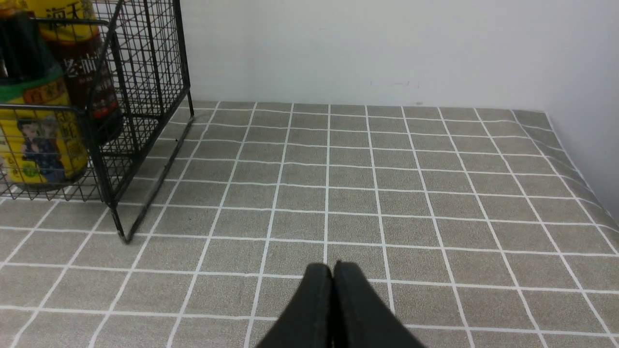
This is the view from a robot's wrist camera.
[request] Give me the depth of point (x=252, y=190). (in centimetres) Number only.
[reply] 42.4
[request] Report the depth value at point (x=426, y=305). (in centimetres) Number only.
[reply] 31.5
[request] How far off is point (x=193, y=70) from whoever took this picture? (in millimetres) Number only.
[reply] 563
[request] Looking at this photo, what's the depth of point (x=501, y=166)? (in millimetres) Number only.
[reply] 473
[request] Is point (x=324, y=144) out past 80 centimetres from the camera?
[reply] nope
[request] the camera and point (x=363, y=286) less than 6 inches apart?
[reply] yep
